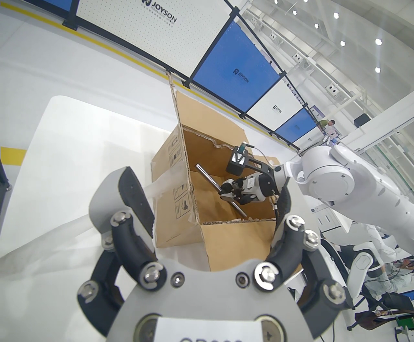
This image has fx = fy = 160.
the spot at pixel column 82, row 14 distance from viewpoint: 1.38 m
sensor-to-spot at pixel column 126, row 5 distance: 1.44 m
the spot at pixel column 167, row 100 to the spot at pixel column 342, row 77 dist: 6.12 m
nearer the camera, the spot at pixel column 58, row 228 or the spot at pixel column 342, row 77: The spot at pixel column 58, row 228
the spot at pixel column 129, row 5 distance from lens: 1.45 m
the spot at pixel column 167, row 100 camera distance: 1.83 m
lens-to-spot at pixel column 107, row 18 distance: 1.48 m
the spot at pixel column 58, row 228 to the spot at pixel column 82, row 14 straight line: 2.27 m
